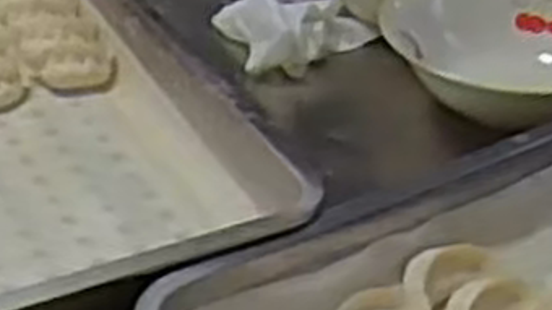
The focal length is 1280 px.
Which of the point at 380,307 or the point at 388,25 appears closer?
the point at 380,307

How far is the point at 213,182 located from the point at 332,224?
0.099 meters

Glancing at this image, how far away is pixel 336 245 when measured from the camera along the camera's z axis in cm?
64.6

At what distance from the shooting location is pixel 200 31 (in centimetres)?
90.0

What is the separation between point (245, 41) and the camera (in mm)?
871

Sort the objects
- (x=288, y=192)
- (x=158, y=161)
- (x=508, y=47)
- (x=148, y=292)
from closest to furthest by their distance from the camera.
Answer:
(x=148, y=292), (x=288, y=192), (x=158, y=161), (x=508, y=47)

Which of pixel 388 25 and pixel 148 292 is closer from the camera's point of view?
pixel 148 292

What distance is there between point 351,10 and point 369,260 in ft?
0.963

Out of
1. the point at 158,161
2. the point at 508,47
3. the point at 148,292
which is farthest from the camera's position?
the point at 508,47

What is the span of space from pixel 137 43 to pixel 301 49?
0.105 meters

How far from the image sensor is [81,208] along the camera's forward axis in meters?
0.718

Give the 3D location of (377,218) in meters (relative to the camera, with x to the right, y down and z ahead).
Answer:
(0.052, 0.033, 0.659)

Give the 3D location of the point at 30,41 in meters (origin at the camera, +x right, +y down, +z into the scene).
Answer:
(-0.158, -0.073, 0.846)

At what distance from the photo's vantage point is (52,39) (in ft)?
2.741

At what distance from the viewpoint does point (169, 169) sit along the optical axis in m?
0.742

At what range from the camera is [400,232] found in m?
0.662

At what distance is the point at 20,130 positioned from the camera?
0.788 metres

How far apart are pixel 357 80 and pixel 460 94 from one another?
85 mm

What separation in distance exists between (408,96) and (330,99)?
5.9 centimetres

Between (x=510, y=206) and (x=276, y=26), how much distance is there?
234 millimetres

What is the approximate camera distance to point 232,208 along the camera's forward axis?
69.9cm

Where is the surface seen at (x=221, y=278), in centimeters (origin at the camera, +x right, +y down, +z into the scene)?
(-2.6, 5.9, 61.3)

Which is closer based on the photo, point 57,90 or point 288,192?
point 288,192
